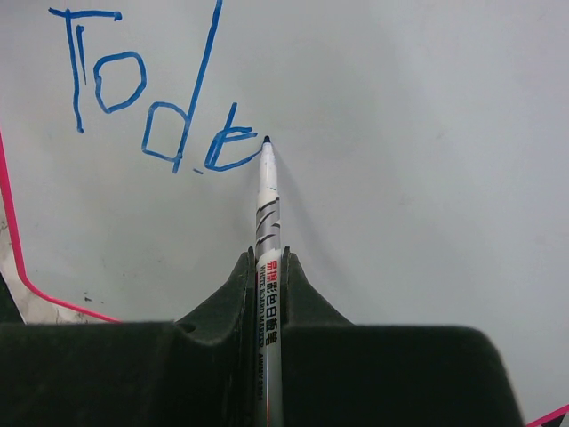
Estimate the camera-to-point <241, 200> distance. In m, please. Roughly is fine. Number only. 0.19
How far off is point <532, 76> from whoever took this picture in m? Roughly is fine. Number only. 0.13
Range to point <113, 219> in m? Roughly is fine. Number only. 0.21
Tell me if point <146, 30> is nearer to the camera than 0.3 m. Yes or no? yes
